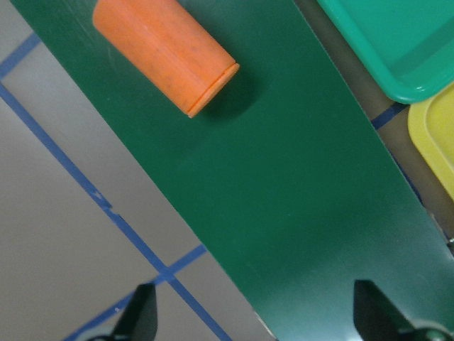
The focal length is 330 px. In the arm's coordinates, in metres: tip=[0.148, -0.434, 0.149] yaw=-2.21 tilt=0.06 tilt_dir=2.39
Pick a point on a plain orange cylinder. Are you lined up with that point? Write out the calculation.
Plain orange cylinder: at (157, 35)
Going straight down, the gripper lands at: (245, 228)
Gap right in the image ≈ -0.049 m
Gap up in the image ≈ 0.128 m
Image right, in the arm's axes = (cos(yaw), sin(yaw)) = (cos(-2.21), sin(-2.21)) = (-0.597, -0.803)
Image up, in the arm's axes = (-sin(yaw), cos(yaw)) = (0.803, -0.597)
Move = gap right * image right + gap up * image up = -0.049 * (-0.597, -0.803) + 0.128 * (0.803, -0.597) = (0.132, -0.037) m
New position = tip + move = (0.148, -0.434) + (0.132, -0.037) = (0.280, -0.471) m
Distance to move = sqrt(0.132^2 + (-0.037)^2) = 0.137 m
Lined up (within 0.02 m)? 0.137 >= 0.02, so no
